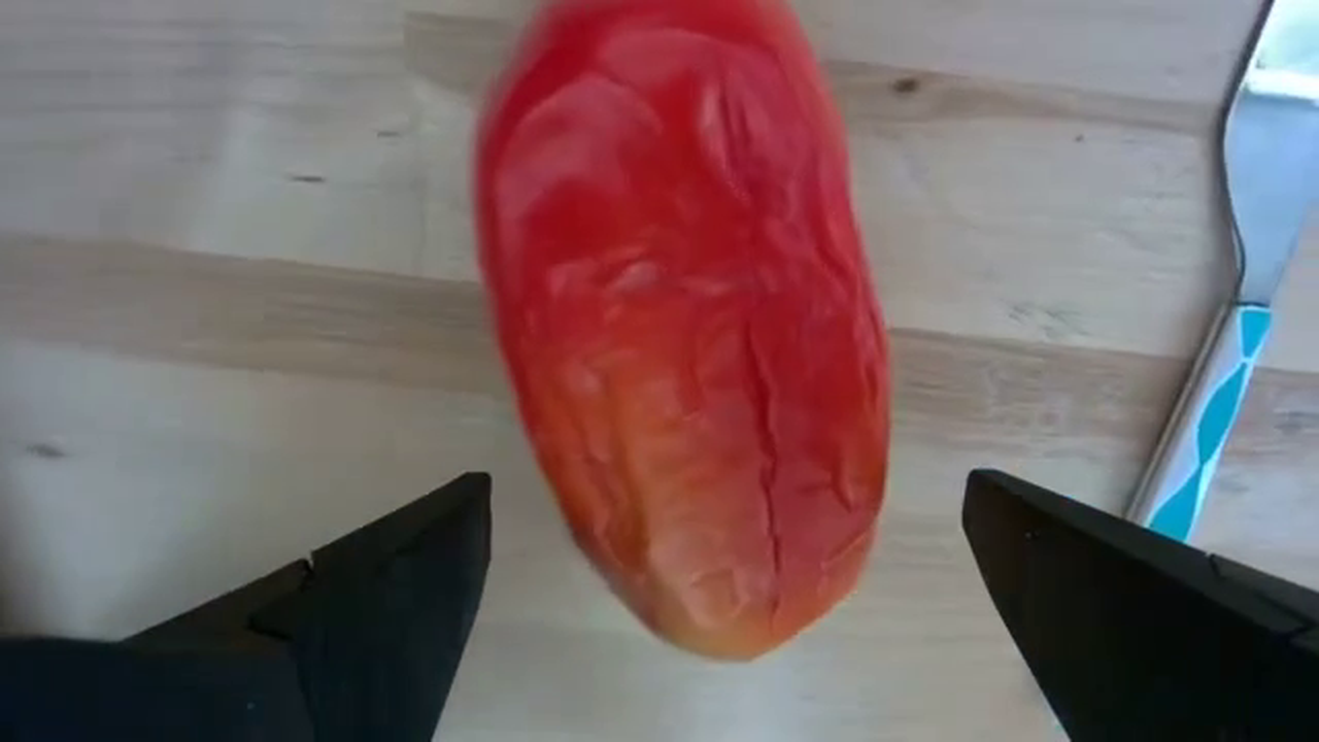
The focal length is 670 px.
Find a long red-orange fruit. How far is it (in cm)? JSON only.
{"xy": [687, 328], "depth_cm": 8.4}
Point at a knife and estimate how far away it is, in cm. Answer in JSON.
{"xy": [1229, 380], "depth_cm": 13.8}
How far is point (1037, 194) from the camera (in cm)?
12.5
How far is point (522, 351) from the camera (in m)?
0.09
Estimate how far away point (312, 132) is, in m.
0.12
